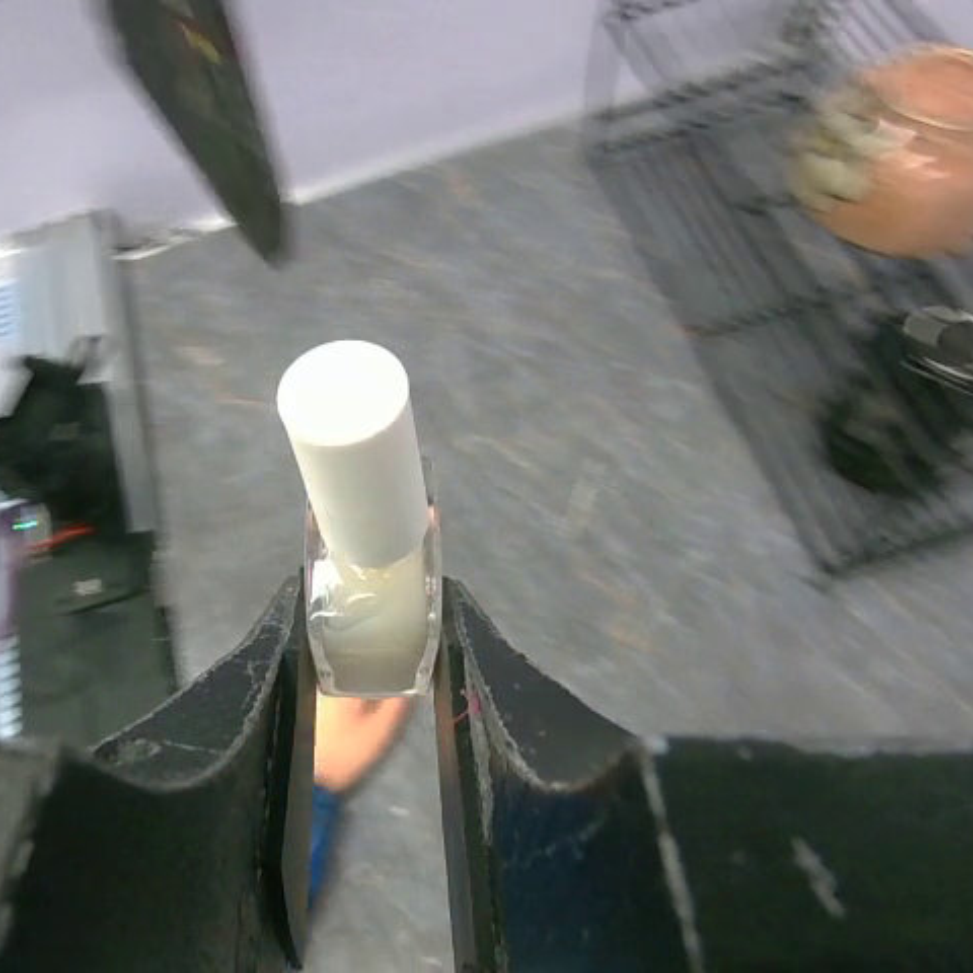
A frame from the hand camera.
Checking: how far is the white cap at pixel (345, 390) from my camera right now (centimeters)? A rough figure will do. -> Close to 9 centimeters.
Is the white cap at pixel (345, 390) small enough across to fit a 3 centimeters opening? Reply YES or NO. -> YES
